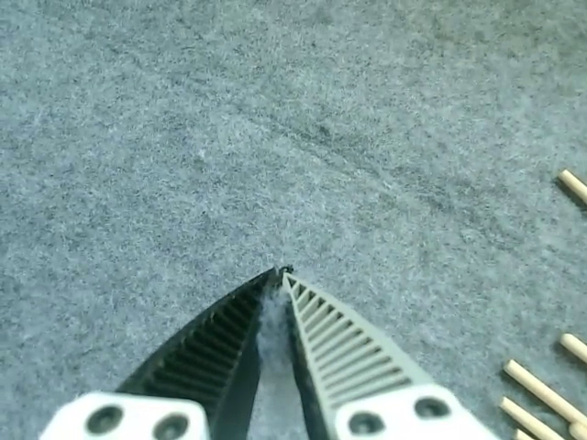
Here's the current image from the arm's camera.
camera to the spot at <491, 132> distance pls
I need it in meters. Digits only.
0.193
Would you say the spot at <105, 35> lies more than 0.32 meters from where the camera is?
No
What is the Euclidean distance between the spot at <105, 35> and the spot at <204, 283>, in meters? Digits only.
0.145
what is distance of the spot at <293, 266> to the camera
I need it in meters. Digits only.
0.183
The spot at <293, 266> from the spot at <476, 365>, distance, in meters? Digits only.
0.085
